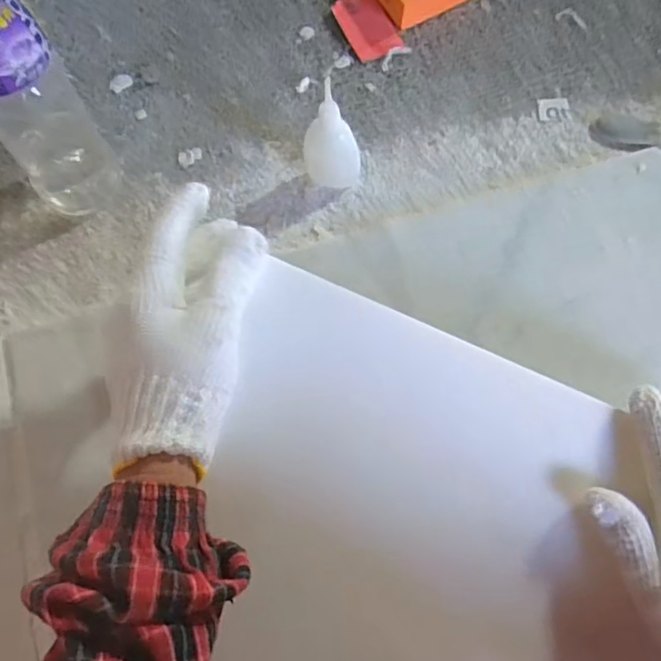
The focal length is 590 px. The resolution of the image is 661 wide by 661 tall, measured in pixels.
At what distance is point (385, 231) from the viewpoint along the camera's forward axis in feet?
1.50

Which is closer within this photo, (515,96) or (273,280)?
(273,280)

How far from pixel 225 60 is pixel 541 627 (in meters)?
0.52

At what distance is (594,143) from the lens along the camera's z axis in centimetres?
49.7

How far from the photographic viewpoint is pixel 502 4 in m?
0.56

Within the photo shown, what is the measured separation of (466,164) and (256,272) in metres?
0.26

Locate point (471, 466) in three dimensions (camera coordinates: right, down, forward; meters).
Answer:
(0.084, 0.081, 0.347)

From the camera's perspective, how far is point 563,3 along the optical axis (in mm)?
558

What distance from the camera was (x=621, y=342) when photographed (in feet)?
1.40

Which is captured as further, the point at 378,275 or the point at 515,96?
the point at 515,96

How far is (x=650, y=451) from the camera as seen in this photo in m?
0.34

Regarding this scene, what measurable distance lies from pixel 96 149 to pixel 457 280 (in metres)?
0.30

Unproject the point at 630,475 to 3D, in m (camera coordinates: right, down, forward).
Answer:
(0.181, 0.088, 0.348)

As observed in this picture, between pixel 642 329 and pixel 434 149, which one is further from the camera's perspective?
pixel 434 149

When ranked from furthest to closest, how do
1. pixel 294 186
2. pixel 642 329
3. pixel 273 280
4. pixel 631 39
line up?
pixel 631 39 → pixel 294 186 → pixel 642 329 → pixel 273 280

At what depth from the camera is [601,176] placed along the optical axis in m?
0.48

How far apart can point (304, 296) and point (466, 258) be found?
0.17 meters

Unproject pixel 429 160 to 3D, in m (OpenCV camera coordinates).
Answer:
(0.083, -0.142, 0.495)

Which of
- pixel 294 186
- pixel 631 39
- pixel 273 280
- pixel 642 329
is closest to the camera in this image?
pixel 273 280

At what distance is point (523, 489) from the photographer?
13.54 inches

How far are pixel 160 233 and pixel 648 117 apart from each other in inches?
16.86

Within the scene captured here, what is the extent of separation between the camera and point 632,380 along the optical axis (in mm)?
415

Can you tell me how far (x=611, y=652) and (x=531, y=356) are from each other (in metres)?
0.19
